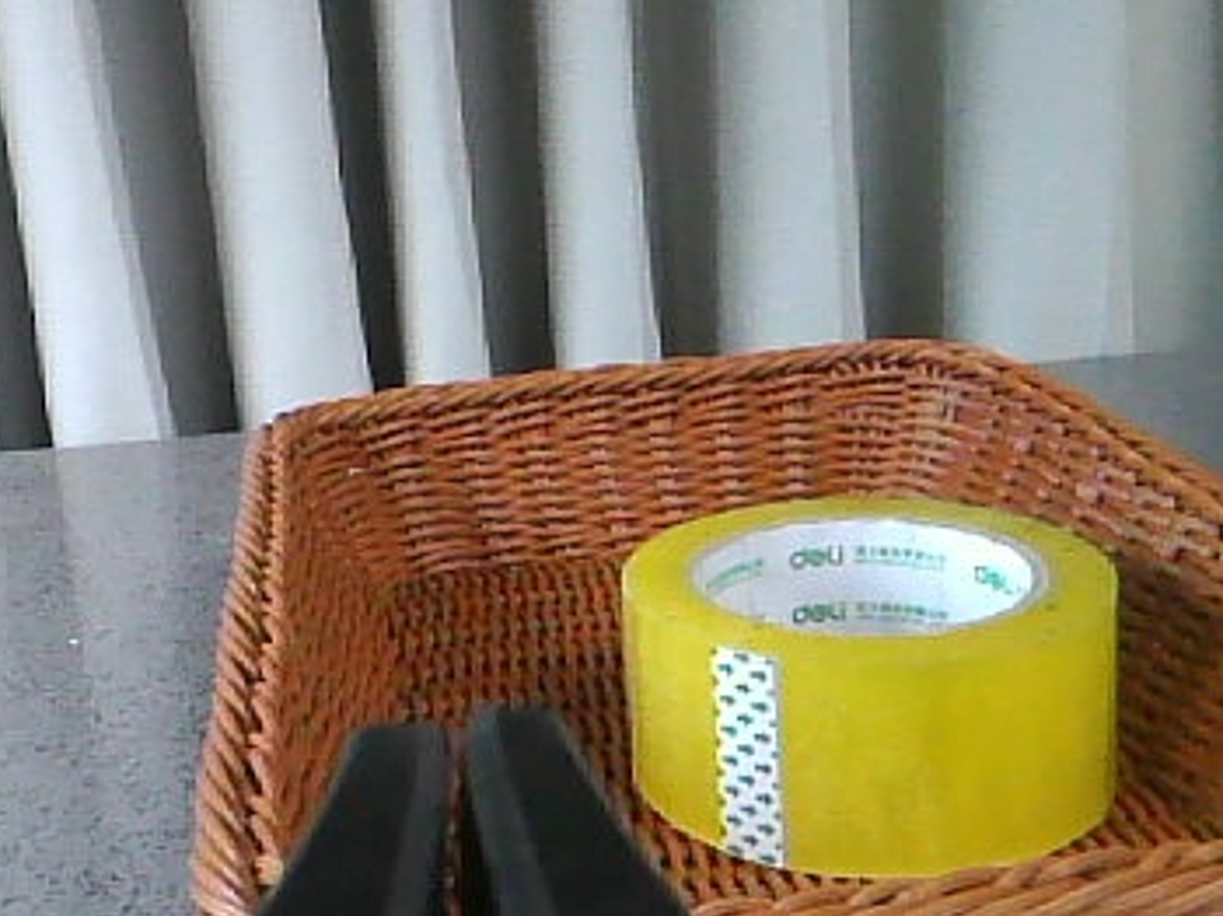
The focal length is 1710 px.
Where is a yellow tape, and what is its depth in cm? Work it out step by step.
Location: (868, 676)
Opposite edges: (630, 685), (1112, 685)
Size in the image = 1112 - 630 = 482 px
Real size: about 10.2 cm
Depth = focal length * real size / size in the image = 1710 * 10.2 / 482 = 36.2 cm
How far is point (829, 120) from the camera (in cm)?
75.7
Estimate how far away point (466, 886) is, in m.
0.10
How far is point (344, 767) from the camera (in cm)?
10.6
